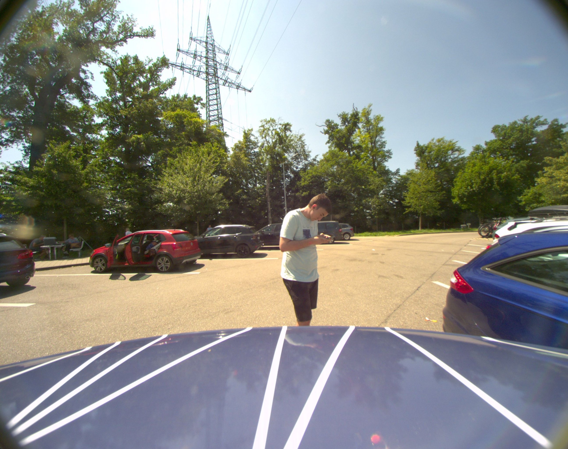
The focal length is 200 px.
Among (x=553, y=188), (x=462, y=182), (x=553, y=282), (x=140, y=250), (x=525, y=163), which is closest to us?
(x=553, y=282)

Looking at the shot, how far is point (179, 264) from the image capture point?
22.8 ft

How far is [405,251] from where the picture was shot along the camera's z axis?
10749 mm

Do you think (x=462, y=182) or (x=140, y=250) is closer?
(x=140, y=250)

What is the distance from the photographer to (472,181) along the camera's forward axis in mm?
25139

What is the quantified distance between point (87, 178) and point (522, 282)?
18.1 m

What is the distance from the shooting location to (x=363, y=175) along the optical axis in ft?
96.7

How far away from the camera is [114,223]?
1848 centimetres

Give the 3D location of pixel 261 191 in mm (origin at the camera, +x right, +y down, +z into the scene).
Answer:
(-3043, -4408, 25224)

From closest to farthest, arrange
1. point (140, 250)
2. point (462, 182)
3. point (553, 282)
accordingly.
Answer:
1. point (553, 282)
2. point (140, 250)
3. point (462, 182)

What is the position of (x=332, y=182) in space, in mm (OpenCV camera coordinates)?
(6924, -6407, 29076)

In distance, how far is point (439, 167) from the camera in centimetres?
3716

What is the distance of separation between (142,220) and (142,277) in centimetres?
1637

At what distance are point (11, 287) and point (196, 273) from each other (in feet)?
15.1

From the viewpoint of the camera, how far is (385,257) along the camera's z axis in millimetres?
9203

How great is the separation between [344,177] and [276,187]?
10.3 metres

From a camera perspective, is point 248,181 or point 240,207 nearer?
point 240,207

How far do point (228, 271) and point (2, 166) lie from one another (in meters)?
26.3

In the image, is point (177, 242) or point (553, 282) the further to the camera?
point (177, 242)

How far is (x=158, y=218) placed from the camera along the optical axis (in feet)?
67.0

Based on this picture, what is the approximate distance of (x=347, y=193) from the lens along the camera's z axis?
90.3 feet

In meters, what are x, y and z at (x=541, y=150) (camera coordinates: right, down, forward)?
(56.45, -16.71, 43.98)

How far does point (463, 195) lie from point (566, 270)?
32145 millimetres
